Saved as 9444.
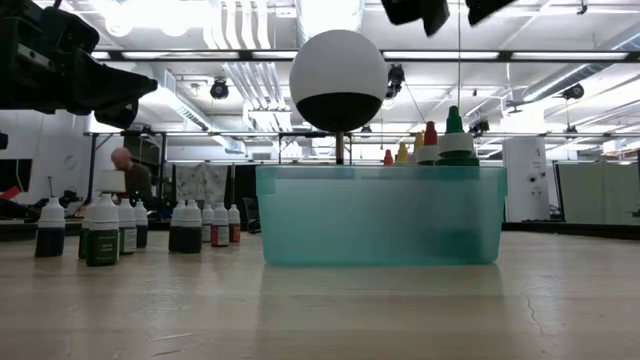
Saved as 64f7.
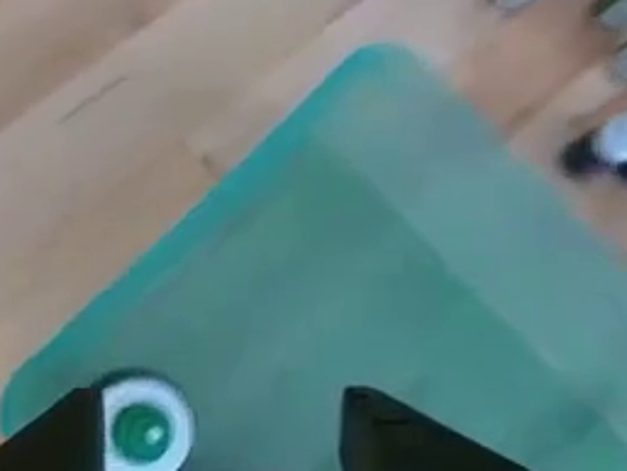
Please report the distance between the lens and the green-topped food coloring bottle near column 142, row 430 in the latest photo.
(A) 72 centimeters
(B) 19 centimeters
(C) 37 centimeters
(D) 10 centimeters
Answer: B
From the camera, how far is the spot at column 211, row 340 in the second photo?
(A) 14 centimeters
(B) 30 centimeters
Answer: B
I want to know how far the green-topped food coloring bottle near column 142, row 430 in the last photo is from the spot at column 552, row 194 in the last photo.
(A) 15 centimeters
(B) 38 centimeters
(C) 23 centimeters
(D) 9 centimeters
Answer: C
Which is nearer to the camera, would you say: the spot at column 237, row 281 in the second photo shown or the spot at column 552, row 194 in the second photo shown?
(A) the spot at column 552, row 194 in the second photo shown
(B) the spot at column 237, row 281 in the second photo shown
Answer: B
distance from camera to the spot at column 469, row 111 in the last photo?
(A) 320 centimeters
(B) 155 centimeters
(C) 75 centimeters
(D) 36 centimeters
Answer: D
